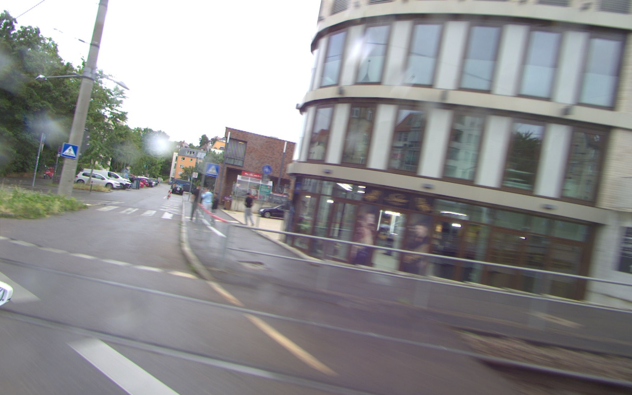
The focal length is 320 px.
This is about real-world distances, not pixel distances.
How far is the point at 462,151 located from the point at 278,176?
31512mm

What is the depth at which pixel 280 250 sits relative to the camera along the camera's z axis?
1041 cm

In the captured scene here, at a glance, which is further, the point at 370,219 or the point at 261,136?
the point at 261,136

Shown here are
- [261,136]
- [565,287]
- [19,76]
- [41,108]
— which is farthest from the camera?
[261,136]

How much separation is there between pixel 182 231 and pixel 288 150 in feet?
98.6

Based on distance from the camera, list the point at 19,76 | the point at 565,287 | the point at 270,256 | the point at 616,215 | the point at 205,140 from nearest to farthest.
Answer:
1. the point at 270,256
2. the point at 616,215
3. the point at 565,287
4. the point at 205,140
5. the point at 19,76

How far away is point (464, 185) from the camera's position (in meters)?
10.4

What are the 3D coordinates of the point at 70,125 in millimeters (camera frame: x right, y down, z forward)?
(-30736, -9697, 40525)

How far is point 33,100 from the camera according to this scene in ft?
79.5

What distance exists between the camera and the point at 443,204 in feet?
35.1

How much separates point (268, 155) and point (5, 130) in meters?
23.9

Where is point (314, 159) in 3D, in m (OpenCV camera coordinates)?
(-0.10, -1.78, 12.70)

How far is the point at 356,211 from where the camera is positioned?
1159 centimetres

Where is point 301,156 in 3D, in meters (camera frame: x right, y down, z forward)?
(-0.69, -2.02, 13.60)

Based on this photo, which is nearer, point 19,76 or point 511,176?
point 511,176

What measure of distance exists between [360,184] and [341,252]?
336cm

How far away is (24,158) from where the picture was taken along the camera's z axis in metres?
28.4

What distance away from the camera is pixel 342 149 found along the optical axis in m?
12.0

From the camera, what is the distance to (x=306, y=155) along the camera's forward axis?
43.1 ft

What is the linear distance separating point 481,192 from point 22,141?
31.5 meters

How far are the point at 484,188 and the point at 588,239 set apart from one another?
340 cm

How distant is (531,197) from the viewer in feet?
33.0
